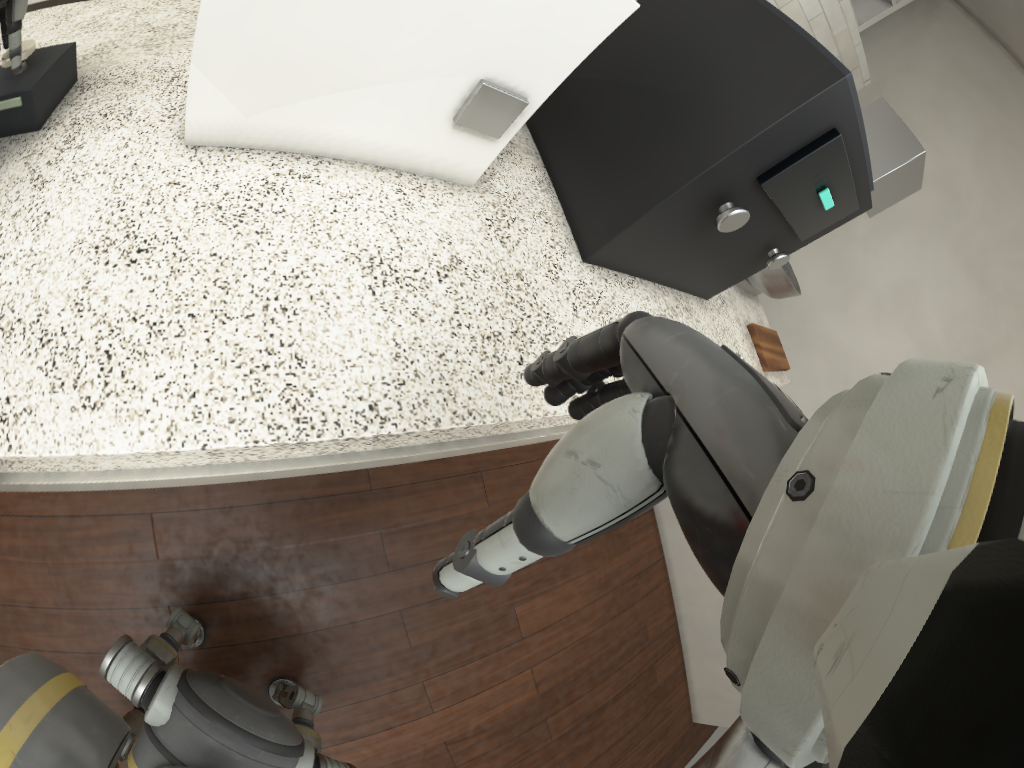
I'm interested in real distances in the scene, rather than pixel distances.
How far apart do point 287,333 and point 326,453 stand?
11.3 cm

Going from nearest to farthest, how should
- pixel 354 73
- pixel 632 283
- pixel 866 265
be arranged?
1. pixel 354 73
2. pixel 632 283
3. pixel 866 265

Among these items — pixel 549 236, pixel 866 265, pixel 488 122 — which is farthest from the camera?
pixel 866 265

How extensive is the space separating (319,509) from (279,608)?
32.6 centimetres

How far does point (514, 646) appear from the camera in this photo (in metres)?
1.193

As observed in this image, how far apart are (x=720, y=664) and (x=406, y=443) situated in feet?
6.979

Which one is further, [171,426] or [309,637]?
[309,637]

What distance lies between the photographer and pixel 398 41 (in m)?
0.245

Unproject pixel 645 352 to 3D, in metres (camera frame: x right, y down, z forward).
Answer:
(0.032, -0.008, 0.091)

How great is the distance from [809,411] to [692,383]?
5.408ft

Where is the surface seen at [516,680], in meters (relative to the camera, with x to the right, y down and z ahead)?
(0.016, 1.070, 1.141)

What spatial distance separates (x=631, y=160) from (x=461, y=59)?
0.921 ft

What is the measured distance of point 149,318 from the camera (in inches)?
8.20

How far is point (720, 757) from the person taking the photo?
0.509 ft

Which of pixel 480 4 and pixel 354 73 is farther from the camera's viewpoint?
pixel 354 73

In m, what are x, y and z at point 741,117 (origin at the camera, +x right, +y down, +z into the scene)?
(0.268, -0.312, 0.331)

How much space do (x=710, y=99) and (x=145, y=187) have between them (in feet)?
2.062

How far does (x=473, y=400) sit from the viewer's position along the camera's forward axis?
0.362m

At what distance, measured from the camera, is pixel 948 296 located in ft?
2.447

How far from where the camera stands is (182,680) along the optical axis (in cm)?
33.0

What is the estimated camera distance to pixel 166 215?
0.757 ft

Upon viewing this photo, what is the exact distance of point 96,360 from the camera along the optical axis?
17.3 cm
